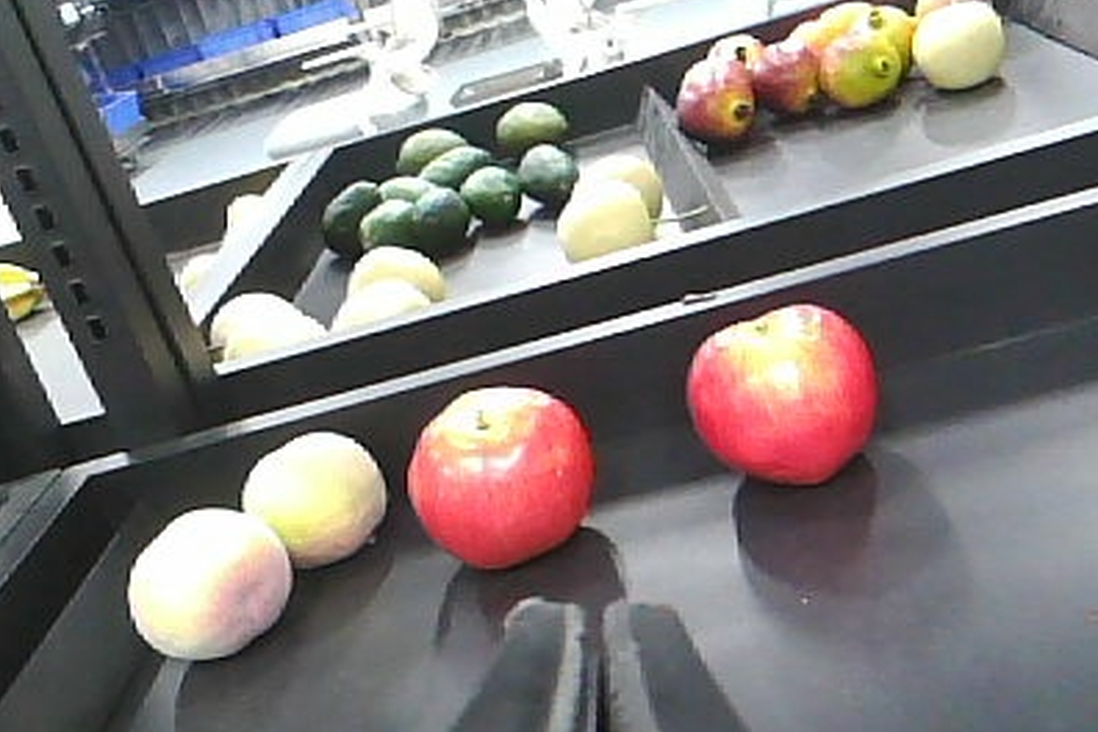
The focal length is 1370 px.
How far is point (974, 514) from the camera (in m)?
0.648
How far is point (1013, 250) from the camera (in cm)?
78.6
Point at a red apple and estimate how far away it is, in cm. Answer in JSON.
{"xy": [500, 481], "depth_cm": 69.5}
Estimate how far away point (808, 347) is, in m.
0.693
